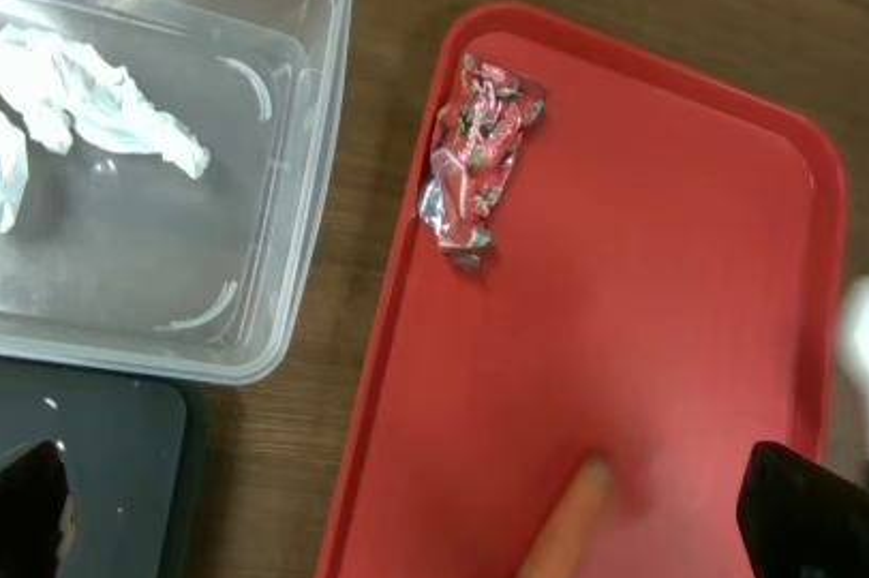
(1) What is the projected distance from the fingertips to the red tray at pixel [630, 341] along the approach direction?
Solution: 279 mm
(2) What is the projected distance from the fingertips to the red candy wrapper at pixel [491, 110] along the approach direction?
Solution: 322 mm
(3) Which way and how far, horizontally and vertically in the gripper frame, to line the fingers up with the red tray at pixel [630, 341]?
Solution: 134 mm to the right, 173 mm down
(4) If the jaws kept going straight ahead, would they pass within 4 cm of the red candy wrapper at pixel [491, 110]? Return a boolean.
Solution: false
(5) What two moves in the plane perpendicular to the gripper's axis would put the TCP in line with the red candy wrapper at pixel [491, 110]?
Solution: 47 mm to the right, 41 mm down
